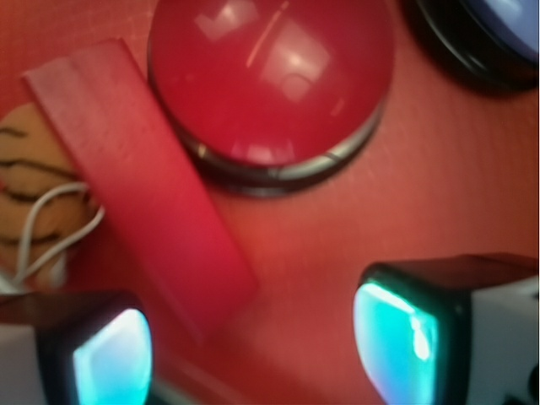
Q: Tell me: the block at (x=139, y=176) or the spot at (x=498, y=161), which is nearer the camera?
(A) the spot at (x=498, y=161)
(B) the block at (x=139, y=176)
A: B
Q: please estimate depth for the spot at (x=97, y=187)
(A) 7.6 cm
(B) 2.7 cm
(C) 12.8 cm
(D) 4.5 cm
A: A
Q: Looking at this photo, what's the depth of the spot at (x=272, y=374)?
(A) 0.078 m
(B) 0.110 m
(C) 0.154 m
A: B
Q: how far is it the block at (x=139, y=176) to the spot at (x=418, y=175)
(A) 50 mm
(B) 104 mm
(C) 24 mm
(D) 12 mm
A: B
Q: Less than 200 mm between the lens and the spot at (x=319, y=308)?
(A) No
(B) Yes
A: B
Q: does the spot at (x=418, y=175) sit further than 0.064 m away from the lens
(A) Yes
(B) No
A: A
